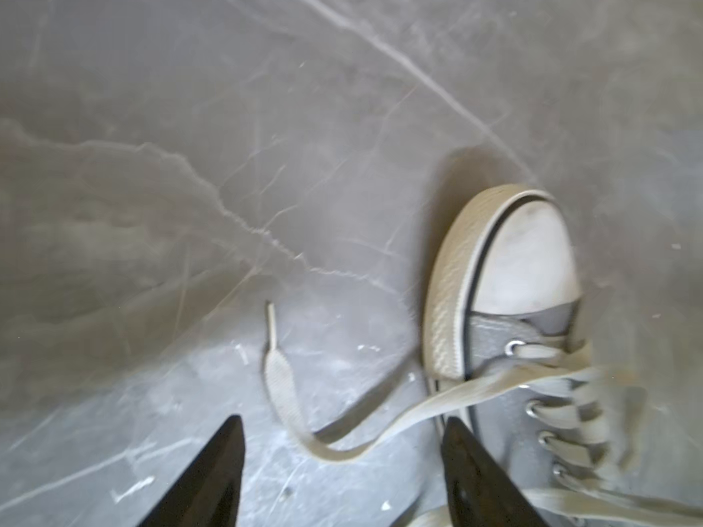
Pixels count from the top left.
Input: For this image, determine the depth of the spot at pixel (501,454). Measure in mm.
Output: About 171 mm
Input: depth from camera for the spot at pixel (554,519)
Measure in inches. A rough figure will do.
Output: About 9 in
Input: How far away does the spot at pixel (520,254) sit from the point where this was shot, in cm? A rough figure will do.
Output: About 16 cm
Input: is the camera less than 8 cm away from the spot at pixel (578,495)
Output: No
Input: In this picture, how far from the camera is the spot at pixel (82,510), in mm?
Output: About 118 mm
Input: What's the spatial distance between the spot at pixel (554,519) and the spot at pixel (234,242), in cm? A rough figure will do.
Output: About 25 cm
